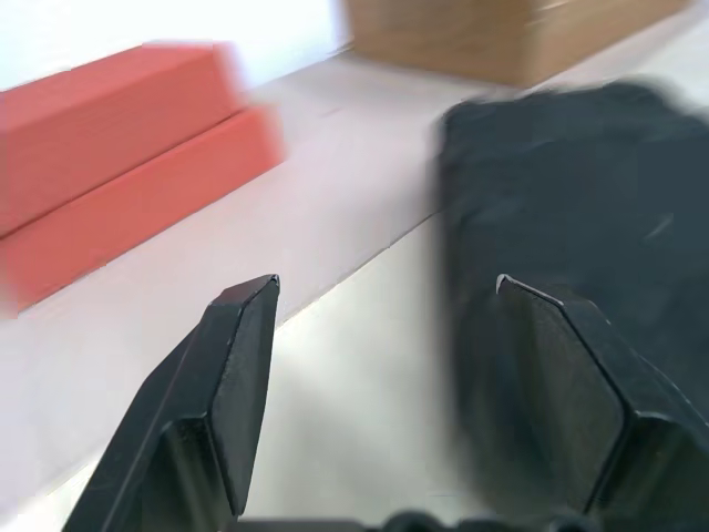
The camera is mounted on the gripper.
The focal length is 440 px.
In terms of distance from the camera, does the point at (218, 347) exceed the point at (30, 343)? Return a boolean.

False

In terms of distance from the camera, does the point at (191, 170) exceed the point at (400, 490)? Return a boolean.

True

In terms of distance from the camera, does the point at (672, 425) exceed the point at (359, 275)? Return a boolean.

False

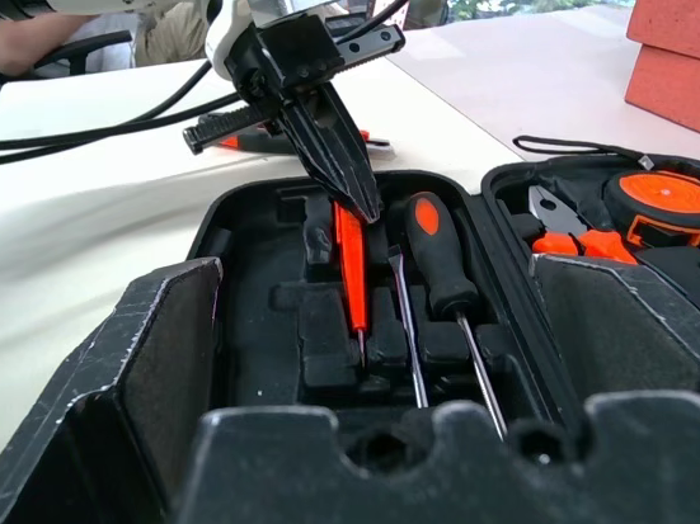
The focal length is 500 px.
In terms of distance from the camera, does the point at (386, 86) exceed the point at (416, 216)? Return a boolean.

True

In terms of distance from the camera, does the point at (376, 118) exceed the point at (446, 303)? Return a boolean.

True

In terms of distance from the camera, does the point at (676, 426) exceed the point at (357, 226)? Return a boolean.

False

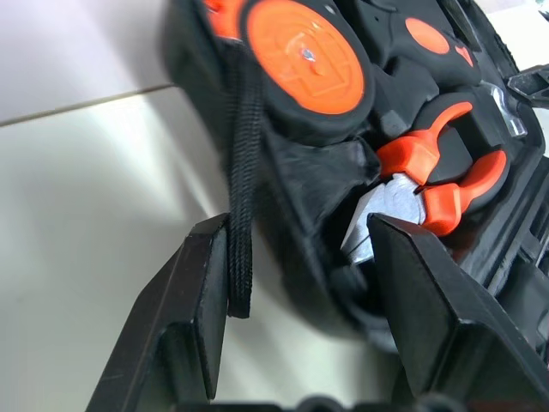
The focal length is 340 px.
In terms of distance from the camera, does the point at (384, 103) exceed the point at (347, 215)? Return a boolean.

True

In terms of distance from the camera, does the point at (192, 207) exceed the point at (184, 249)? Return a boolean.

True

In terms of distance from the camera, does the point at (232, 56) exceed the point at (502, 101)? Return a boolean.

False

